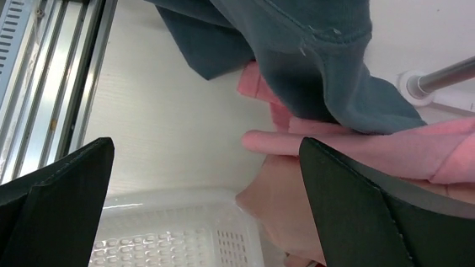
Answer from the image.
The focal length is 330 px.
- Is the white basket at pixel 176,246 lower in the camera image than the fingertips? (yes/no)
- yes
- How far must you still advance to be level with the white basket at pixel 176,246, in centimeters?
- 4.7cm
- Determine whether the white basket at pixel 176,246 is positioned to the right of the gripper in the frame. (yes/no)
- no
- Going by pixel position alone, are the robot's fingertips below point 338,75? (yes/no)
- yes
